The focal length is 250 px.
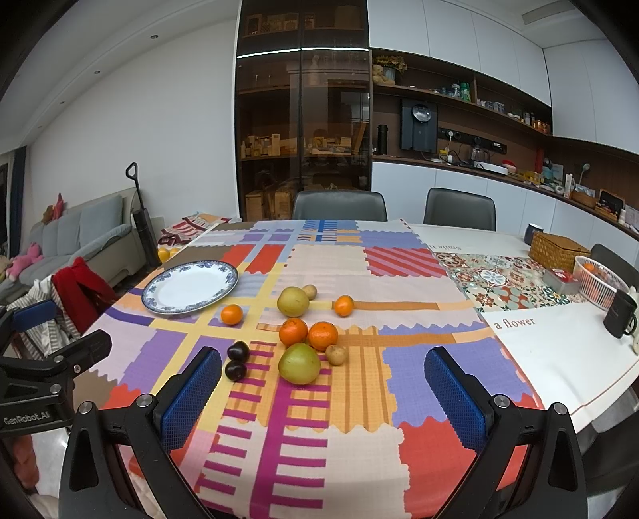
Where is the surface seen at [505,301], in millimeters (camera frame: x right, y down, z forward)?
(390, 55, 422)

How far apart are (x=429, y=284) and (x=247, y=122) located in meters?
1.531

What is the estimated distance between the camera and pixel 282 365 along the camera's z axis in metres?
0.262

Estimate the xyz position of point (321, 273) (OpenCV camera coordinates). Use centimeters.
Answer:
(-0.5, -0.5, 53.3)

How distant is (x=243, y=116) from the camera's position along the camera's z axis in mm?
1298

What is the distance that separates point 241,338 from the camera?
34.6cm

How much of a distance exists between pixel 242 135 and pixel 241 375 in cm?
155.0

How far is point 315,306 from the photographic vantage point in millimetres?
422

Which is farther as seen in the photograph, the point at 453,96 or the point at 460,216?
the point at 453,96

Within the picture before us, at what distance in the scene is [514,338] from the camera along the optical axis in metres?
0.321

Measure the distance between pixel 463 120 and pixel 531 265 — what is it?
1.486 meters

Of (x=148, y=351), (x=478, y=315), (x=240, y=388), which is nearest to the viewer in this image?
(x=240, y=388)

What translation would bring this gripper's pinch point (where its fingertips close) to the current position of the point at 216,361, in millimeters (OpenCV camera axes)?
(-51, 4, -27)

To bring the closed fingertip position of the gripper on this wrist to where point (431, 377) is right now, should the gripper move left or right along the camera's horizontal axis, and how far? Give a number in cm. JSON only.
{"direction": "right", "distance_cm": 4.7}

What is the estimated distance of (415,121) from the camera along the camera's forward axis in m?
1.406

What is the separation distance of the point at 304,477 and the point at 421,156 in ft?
6.209

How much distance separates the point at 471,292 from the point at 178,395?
53.4 centimetres

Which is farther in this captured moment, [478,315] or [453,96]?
[453,96]

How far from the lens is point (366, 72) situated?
1.115 meters

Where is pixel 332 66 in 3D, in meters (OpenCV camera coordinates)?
(0.053, -1.292, 1.116)

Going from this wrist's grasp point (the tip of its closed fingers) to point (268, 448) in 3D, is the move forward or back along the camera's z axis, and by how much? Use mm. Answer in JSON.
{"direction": "forward", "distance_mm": 68}

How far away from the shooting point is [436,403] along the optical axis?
0.238m

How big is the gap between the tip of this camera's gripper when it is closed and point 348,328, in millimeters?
248

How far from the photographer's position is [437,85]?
4.227 feet

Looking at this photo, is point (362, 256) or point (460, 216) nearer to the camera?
point (362, 256)

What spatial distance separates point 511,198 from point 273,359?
5.795 feet

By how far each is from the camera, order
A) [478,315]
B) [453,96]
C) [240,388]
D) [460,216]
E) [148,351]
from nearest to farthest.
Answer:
[240,388] → [148,351] → [478,315] → [460,216] → [453,96]
